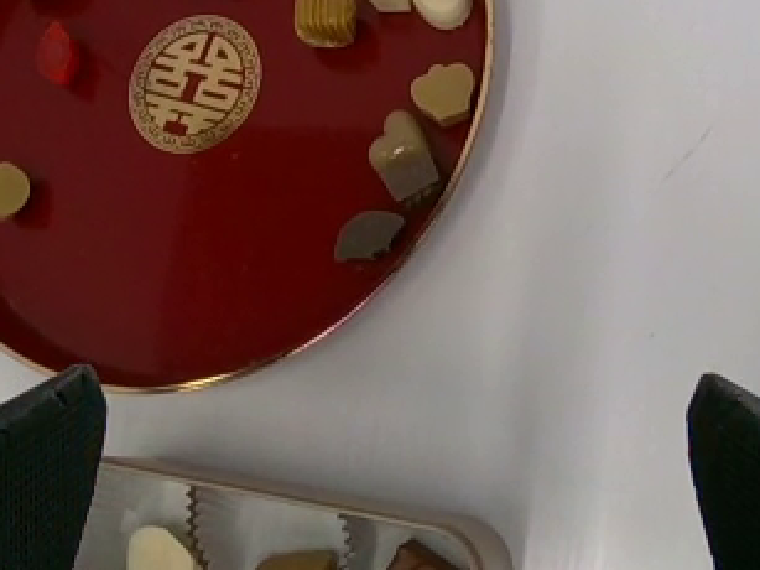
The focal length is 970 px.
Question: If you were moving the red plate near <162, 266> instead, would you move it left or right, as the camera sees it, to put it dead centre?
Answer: Right

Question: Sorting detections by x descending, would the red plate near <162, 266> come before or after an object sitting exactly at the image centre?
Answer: After

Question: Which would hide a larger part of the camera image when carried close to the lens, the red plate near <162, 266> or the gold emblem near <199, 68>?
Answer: The red plate

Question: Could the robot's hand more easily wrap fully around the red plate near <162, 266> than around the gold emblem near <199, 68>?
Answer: No

